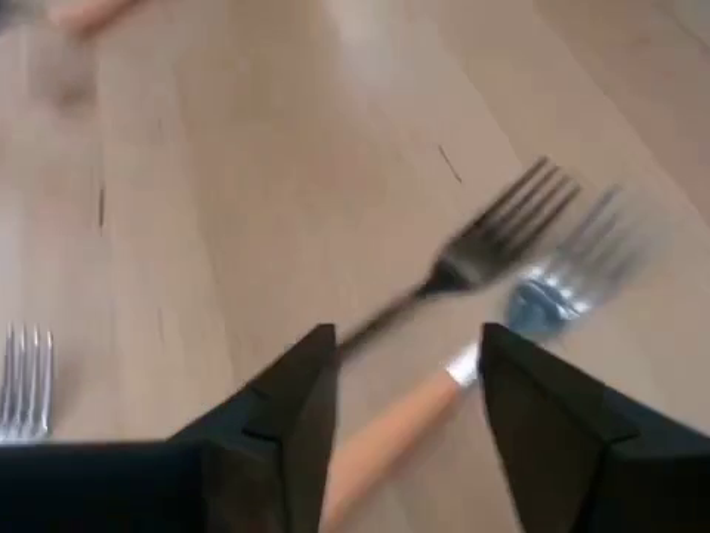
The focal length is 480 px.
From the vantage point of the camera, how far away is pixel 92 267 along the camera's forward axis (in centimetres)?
23.4

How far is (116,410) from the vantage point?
0.655ft

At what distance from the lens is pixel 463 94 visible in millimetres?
223

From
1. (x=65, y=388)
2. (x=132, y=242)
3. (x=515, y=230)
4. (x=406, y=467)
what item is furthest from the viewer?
(x=132, y=242)

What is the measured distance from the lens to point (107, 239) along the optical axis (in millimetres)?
240

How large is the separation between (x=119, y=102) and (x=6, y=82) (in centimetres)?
10.3

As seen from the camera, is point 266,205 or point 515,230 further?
point 266,205

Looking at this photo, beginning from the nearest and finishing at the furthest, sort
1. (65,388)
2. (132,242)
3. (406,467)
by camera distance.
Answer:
(406,467), (65,388), (132,242)

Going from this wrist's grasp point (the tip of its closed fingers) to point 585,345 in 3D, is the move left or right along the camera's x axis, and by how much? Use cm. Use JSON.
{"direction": "right", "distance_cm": 6.7}

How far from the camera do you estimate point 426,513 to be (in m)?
0.16

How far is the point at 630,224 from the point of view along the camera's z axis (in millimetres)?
179

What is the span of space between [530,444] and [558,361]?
0.01 m

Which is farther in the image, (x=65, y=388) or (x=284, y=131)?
(x=284, y=131)

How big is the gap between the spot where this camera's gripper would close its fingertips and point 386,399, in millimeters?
72

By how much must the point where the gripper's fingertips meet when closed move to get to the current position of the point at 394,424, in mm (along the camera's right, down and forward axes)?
(1, 37, 62)

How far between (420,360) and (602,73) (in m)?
0.15

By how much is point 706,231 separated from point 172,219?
0.22 m

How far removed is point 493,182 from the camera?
0.657 feet

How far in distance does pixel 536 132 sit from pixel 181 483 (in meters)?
0.20

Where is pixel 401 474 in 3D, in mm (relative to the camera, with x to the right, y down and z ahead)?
(16, 70, 163)

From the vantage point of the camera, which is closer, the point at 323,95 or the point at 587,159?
the point at 587,159

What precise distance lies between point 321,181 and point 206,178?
0.200 ft

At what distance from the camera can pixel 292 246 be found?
0.21 m

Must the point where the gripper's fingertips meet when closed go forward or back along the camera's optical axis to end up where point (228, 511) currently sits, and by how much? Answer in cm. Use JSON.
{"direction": "back", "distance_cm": 6.5}

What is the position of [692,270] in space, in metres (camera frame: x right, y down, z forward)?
(0.119, 0.001, 0.167)

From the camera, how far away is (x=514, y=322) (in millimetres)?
175

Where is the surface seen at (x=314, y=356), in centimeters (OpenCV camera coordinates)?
(-0.7, 1.6, 8.6)
